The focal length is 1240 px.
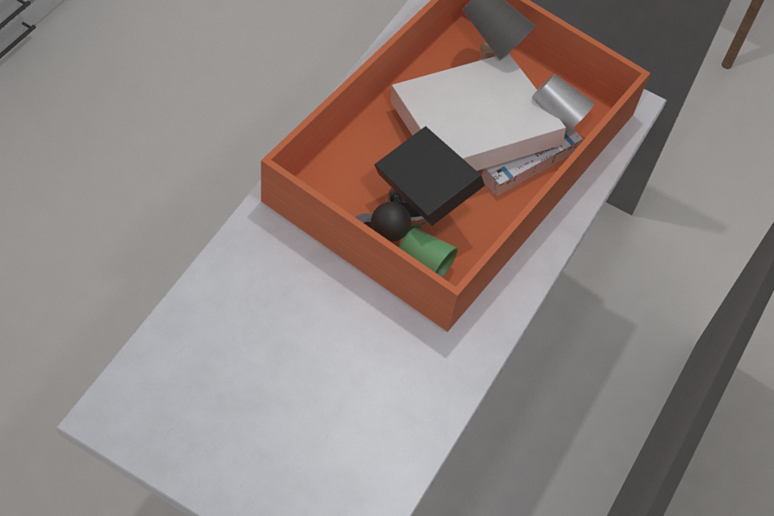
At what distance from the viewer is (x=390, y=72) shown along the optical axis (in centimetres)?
227.0

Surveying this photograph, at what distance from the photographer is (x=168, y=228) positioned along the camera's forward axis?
2.922 m

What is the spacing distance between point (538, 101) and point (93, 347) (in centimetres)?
117.3

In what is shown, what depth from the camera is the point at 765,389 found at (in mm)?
2835

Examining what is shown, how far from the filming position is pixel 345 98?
216.1cm

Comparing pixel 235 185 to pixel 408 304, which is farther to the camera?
pixel 235 185

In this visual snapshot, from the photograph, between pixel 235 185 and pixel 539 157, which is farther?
pixel 235 185

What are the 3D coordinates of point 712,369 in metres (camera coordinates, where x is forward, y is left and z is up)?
(1.912, -0.502, -0.172)

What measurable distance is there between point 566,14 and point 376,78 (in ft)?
2.098

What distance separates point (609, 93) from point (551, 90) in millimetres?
188

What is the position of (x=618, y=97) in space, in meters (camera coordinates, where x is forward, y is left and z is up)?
(2.291, -0.429, 0.298)

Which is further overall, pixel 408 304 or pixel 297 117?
pixel 297 117

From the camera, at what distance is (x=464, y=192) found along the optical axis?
6.612ft

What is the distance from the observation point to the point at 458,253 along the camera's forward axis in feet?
6.944

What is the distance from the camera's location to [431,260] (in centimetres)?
202.5

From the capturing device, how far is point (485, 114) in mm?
2174

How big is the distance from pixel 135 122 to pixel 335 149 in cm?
102.8
